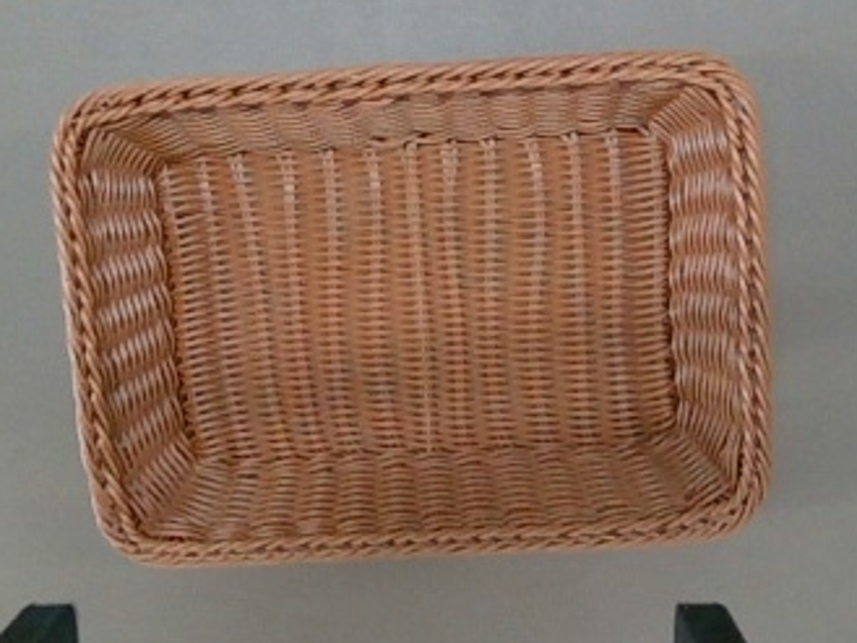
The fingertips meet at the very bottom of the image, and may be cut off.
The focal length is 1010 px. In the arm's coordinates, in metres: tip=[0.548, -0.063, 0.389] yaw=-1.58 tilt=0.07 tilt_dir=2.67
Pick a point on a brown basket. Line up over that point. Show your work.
Brown basket: pixel (397, 311)
Where the gripper would land: (445, 254)
Offset right in the image ≈ -0.028 m
Offset up in the image ≈ -0.031 m
Image right, in the arm's axes = (cos(yaw), sin(yaw)) = (cos(-1.58), sin(-1.58)) = (-0.009, -1.000)
Image up, in the arm's axes = (-sin(yaw), cos(yaw)) = (1.000, -0.009)
Move = offset right × image right + offset up × image up = -0.028 × (-0.009, -1.000) + (-0.031) × (1.000, -0.009) = (-0.031, 0.028) m
Goal = tip + move = (0.548, -0.063) + (-0.031, 0.028) = (0.517, -0.035) m
Distance to move = √((-0.031)² + 0.028²) = 0.042 m
Already lined up (within 0.02 m)? 0.042 ≥ 0.02, so no
